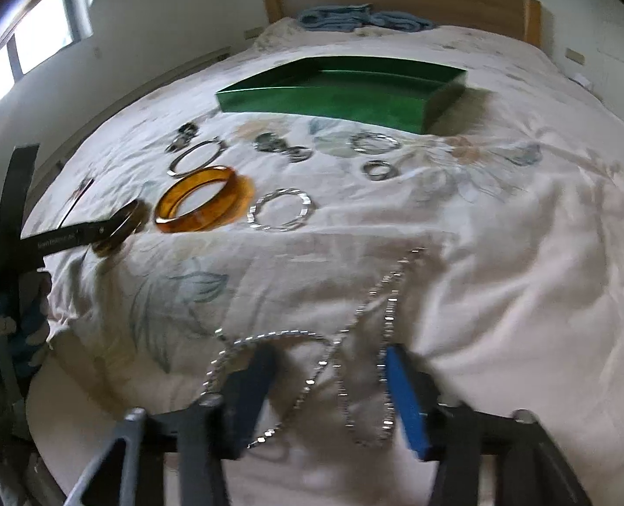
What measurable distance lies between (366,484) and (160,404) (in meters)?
0.105

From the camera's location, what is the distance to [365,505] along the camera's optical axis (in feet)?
0.221

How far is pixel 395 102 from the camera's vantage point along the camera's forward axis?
19.7 cm

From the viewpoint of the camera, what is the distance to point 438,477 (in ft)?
0.136

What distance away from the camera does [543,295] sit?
0.311ft

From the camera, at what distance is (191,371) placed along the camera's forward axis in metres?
0.115

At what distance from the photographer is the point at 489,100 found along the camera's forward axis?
0.829 ft

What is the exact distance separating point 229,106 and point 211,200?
0.238m

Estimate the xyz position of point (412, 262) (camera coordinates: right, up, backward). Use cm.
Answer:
(4.8, -0.4, -12.3)

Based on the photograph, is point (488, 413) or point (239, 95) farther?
point (239, 95)

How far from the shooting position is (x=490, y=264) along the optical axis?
0.113m

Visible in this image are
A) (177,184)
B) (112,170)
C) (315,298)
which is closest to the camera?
(315,298)

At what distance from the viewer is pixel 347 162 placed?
18.7 cm

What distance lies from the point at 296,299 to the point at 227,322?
36mm

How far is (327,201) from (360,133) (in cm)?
10.0

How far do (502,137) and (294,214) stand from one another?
0.200 metres

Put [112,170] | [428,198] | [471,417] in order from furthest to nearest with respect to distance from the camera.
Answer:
[112,170] > [428,198] > [471,417]

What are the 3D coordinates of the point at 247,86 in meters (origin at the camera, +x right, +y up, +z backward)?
(-0.105, 0.264, -0.359)

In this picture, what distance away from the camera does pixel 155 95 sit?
0.757m

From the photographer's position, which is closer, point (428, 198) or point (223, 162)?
point (428, 198)

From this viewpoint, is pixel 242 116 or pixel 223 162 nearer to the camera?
pixel 223 162

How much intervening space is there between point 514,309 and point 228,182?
0.630 feet

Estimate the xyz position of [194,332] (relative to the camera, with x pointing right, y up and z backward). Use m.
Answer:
(-0.061, -0.040, -0.125)
